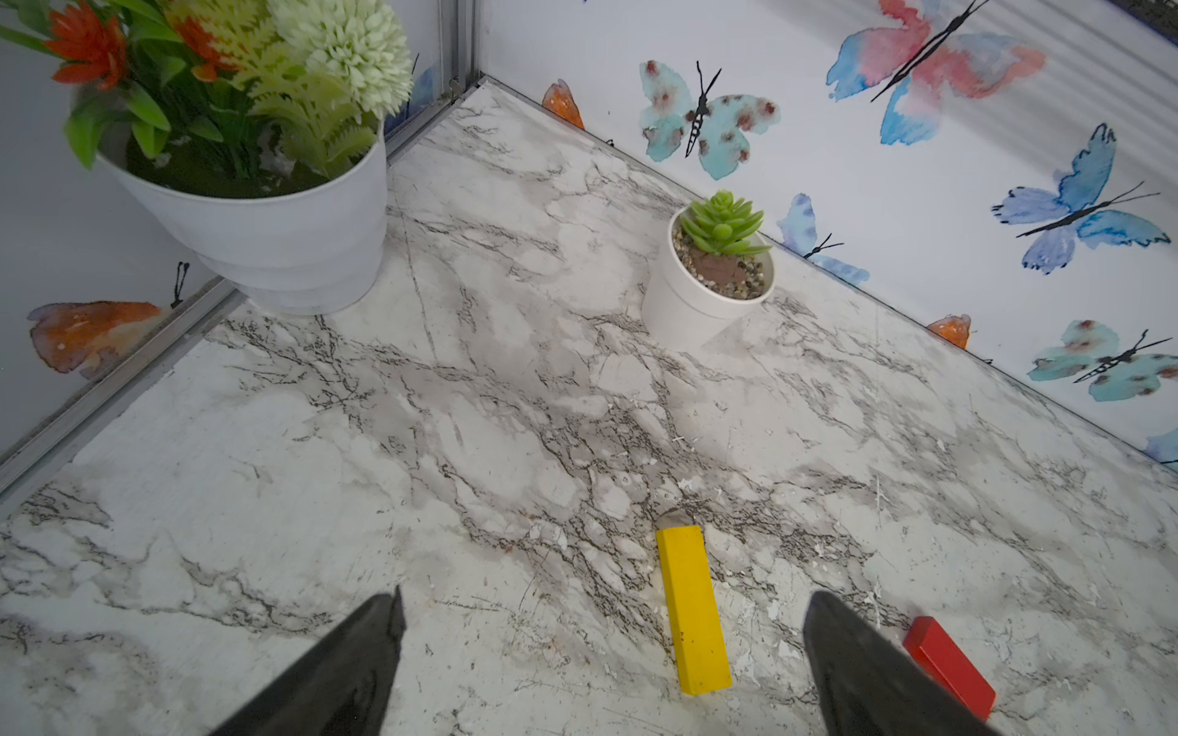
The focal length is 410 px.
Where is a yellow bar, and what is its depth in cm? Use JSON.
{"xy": [701, 655], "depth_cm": 25.8}
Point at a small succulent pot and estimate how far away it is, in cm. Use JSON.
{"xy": [689, 310], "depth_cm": 31.6}
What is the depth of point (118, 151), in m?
0.198
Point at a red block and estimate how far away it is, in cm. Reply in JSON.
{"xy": [942, 660], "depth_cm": 29.8}
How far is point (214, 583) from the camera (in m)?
0.222
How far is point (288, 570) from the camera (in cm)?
23.3
